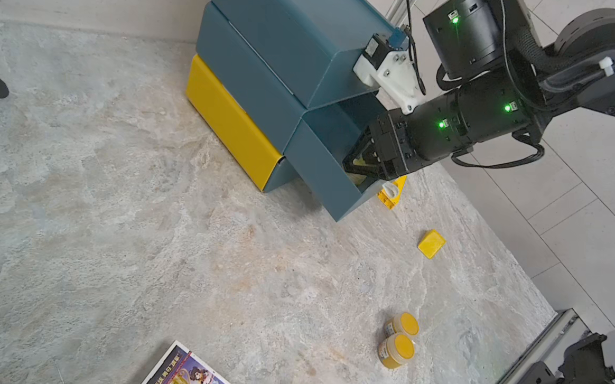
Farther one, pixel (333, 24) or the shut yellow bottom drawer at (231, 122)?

Of pixel (333, 24) and the shut yellow bottom drawer at (231, 122), the one with the larger depth is the shut yellow bottom drawer at (231, 122).

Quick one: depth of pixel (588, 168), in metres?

From the lens, pixel (588, 168) is about 0.638 m away.

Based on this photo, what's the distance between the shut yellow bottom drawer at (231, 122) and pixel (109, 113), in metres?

The vector from the shut yellow bottom drawer at (231, 122) to pixel (109, 113) has a length of 0.154 m.

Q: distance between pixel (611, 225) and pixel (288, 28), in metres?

Measured in 3D, the distance from pixel (611, 225) to pixel (288, 28) is 0.647 m.

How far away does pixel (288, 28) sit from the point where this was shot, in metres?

The picture puts pixel (288, 28) at a depth of 0.377 m.

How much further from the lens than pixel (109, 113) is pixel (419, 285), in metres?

The additional distance from the camera to pixel (419, 285), beyond pixel (109, 113), is 0.079 m.

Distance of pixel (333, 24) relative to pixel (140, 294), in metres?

The actual distance between pixel (140, 294) and pixel (333, 24) is close to 0.330 m.

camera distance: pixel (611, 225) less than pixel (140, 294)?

No.

